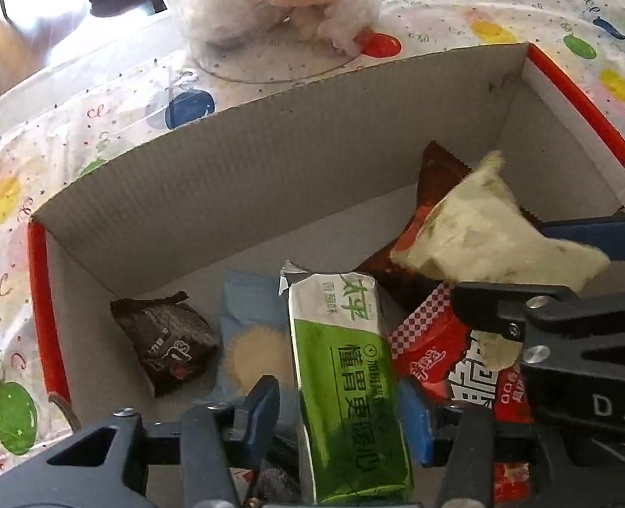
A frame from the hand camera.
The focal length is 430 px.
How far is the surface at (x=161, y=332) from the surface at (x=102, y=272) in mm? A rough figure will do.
54 millimetres.
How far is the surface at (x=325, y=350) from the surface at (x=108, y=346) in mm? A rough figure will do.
113 millimetres.
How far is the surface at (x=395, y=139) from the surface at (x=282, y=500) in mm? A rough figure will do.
199 millimetres.
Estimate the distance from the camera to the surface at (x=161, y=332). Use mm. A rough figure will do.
207 millimetres.
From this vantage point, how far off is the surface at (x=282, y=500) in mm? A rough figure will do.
164 millimetres.
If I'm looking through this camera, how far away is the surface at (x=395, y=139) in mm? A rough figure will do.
238 millimetres.
